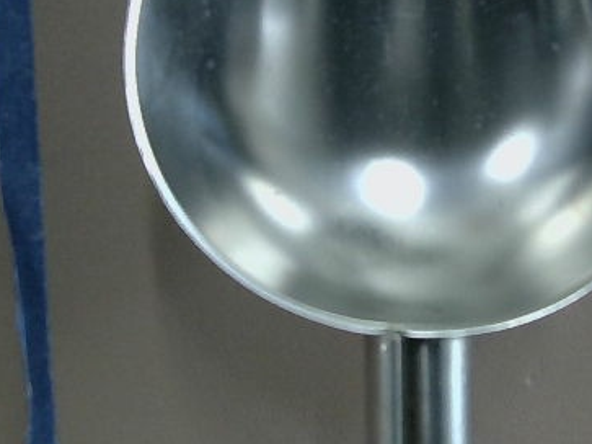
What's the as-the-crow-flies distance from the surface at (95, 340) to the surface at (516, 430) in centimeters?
10.8
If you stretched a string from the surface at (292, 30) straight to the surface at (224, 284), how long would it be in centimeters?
6.7
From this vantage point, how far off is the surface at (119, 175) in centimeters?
18.4
